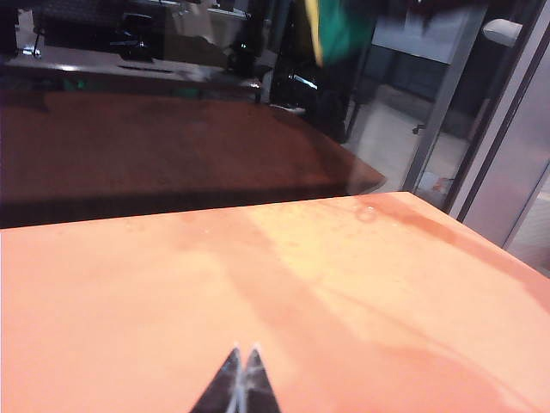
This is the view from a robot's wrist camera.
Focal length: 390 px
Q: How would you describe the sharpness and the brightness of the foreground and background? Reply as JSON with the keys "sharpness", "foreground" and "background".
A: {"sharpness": "somewhat soft", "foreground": "bright", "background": "mostly dark"}
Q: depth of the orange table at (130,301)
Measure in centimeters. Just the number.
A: 36.7
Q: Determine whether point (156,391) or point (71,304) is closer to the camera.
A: point (156,391)
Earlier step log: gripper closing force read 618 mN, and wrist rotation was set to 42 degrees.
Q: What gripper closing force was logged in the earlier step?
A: 618 mN
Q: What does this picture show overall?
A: It shows a bare orange tabletop seen from a gripper's camera, with a dark glass panel behind it and a metal-framed structure to the right.
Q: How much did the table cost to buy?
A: Can't tell from the photo.
